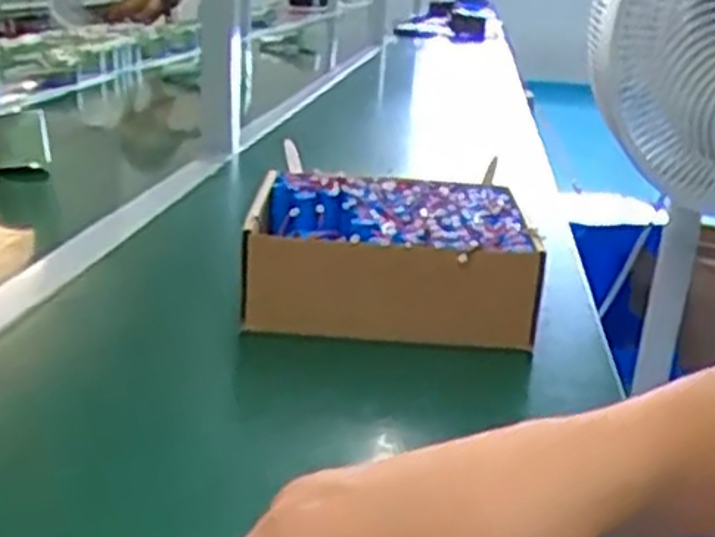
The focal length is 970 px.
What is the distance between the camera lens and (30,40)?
2519mm

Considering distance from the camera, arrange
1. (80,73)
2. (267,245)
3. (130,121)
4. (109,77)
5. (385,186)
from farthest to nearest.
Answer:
1. (130,121)
2. (109,77)
3. (80,73)
4. (385,186)
5. (267,245)

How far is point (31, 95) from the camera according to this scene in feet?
6.048

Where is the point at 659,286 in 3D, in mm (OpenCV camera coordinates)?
(328, 20, 1050)

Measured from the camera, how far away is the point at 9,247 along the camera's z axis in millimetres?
1167

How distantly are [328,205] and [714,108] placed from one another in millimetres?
388

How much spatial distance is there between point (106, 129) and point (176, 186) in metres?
1.432

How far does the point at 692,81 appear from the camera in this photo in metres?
0.875

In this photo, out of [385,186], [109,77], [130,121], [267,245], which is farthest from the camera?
[130,121]

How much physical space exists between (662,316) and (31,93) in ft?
4.233

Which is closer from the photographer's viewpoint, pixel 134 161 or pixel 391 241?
pixel 391 241

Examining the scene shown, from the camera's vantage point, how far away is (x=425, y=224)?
680mm

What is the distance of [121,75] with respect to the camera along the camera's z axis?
2.360m

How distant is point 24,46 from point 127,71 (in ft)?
0.809

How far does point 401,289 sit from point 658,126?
385 millimetres

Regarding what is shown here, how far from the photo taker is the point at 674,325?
3.563 ft

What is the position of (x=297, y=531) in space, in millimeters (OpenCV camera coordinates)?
(-17, 73, 270)

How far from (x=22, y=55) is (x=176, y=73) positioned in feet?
1.253

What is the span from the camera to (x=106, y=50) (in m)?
2.410

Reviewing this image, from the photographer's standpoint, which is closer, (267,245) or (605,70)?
(267,245)

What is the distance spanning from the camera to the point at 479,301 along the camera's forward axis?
2.129ft

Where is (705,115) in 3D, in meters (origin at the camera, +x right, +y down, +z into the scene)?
(0.319, -0.140, 0.886)

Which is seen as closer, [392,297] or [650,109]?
[392,297]
